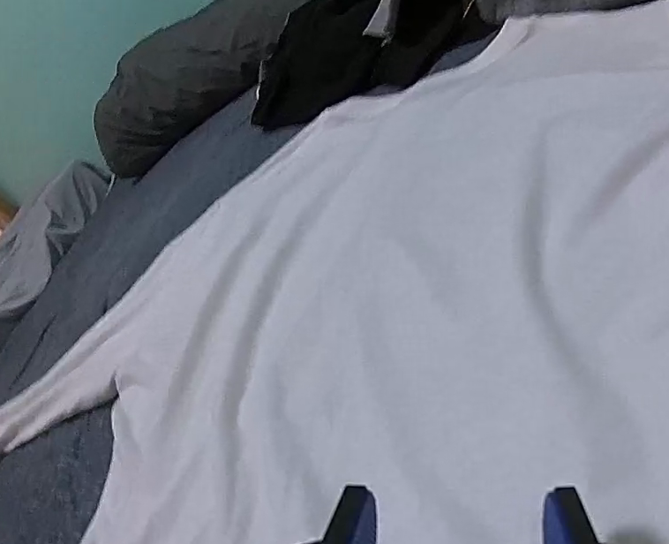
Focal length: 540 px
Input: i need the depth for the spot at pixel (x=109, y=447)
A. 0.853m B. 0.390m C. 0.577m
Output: B.
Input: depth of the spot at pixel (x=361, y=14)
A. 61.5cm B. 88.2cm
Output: A.
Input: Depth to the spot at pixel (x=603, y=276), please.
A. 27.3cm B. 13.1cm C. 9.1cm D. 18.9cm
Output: D.
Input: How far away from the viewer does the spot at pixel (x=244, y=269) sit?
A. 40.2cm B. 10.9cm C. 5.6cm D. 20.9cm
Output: A.
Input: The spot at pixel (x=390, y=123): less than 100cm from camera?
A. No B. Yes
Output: B.
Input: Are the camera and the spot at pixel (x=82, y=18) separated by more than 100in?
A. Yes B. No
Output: B.
